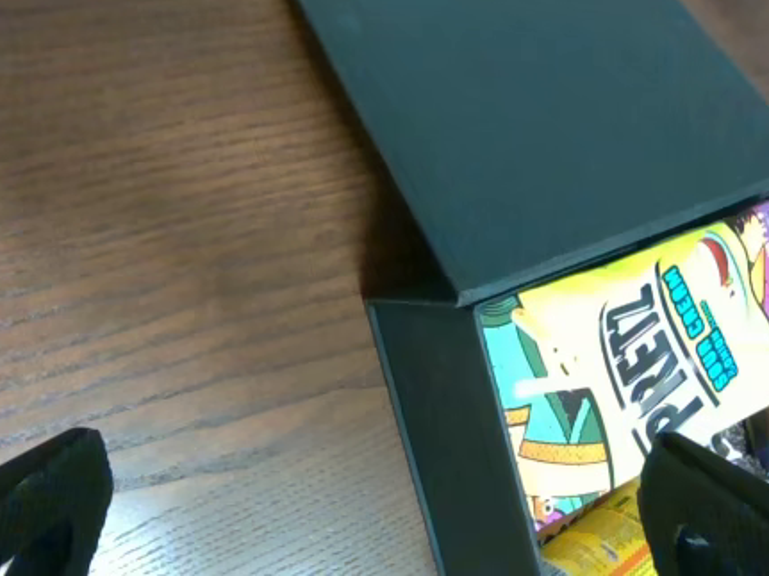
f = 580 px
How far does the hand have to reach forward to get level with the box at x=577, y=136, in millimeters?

152 mm

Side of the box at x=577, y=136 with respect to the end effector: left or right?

right

